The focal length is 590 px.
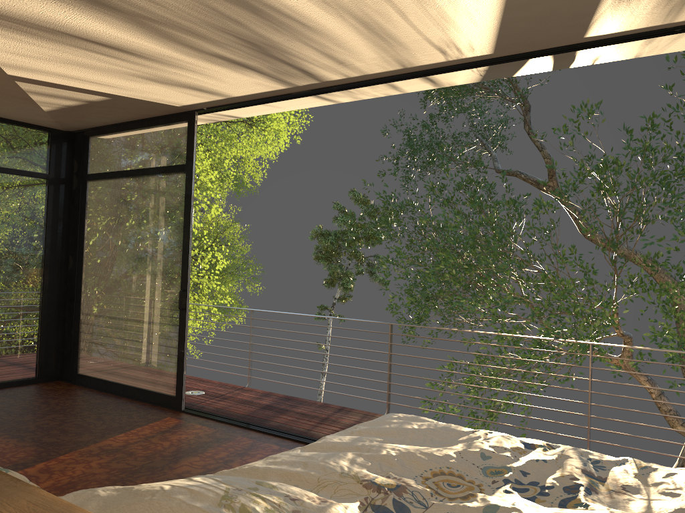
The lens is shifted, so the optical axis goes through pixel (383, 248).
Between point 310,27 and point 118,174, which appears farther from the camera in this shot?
point 118,174

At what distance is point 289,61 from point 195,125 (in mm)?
1935

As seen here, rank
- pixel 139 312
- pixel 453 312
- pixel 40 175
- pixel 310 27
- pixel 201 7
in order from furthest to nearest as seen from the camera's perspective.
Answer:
pixel 453 312 → pixel 40 175 → pixel 139 312 → pixel 310 27 → pixel 201 7

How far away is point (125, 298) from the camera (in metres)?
5.34

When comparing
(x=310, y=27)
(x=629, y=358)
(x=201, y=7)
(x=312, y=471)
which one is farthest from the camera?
(x=629, y=358)

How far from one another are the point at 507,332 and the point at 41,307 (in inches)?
199

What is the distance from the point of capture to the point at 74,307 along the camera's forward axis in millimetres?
5839

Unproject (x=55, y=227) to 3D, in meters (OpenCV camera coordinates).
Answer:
(-3.23, -0.20, 5.82)

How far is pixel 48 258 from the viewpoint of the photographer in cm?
577

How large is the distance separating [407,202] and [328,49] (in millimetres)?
7929

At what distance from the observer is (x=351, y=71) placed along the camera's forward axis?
3.64 m

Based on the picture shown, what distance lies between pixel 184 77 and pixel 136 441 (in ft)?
7.99

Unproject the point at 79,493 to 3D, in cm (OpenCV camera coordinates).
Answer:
(-73, 59, 142)

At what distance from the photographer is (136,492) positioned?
1.39 metres

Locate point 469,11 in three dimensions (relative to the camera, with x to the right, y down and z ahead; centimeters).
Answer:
(36, -100, 249)

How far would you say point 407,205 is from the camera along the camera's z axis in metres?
11.3

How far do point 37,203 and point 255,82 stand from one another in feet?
10.4

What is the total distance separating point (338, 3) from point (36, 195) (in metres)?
4.65

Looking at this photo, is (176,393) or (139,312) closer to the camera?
(176,393)

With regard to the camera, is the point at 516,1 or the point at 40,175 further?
the point at 40,175

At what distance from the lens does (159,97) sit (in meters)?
4.25

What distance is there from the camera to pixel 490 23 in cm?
269

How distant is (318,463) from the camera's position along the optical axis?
1.86 metres
